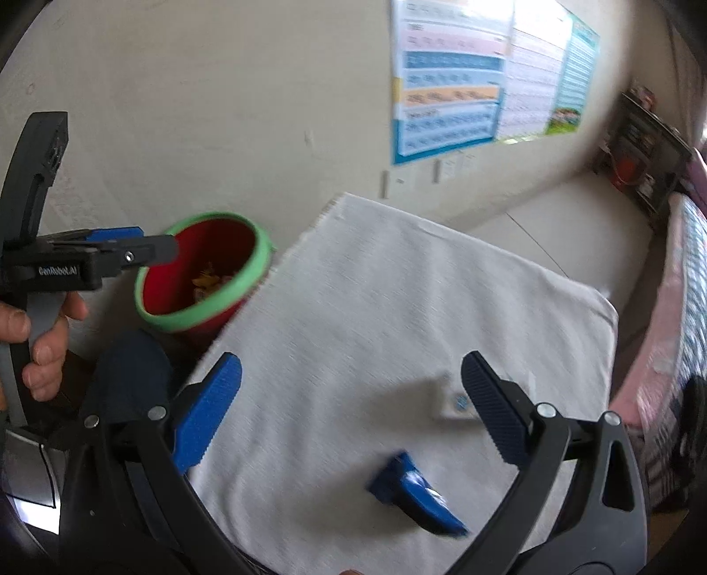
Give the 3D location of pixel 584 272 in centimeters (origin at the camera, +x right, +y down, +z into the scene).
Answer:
(100.7, -2.3, 85.3)

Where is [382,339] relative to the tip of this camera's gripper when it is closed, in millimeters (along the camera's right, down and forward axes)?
(35, 36, 187)

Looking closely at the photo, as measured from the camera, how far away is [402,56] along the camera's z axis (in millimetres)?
390

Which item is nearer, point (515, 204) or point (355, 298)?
point (355, 298)

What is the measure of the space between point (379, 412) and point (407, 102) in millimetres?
569

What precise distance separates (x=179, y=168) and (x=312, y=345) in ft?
1.222

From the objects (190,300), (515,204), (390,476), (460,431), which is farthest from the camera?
(515,204)

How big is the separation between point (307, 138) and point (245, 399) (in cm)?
44.5

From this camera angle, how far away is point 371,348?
31.0 cm

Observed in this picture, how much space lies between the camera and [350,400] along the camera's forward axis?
0.277m

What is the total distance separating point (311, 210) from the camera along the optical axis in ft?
1.972

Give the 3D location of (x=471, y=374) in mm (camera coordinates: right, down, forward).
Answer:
(49, 40, 99)

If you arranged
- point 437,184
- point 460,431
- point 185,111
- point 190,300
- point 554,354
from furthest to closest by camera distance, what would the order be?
point 437,184 → point 190,300 → point 185,111 → point 554,354 → point 460,431

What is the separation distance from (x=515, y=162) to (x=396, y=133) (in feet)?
1.998

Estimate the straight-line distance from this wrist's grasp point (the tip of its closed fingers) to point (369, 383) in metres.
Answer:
0.178

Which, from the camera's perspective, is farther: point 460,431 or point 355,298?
point 355,298

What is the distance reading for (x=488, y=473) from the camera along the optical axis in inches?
8.35

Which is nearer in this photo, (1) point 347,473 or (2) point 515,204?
(1) point 347,473

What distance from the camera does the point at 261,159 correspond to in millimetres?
446

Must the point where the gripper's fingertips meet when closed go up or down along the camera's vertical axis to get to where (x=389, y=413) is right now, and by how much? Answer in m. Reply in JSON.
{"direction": "down", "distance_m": 0.110}

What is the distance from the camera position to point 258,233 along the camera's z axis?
396 millimetres

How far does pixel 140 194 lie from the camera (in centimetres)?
35.8

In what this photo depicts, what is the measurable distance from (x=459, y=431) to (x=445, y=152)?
25.99 inches

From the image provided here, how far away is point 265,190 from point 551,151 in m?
1.218

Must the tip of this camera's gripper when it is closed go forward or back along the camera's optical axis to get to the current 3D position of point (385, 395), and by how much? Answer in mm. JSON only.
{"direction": "forward", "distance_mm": 148}

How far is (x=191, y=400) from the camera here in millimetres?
73

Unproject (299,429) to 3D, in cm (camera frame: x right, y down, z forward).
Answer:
(-5.7, 16.5, 26.0)
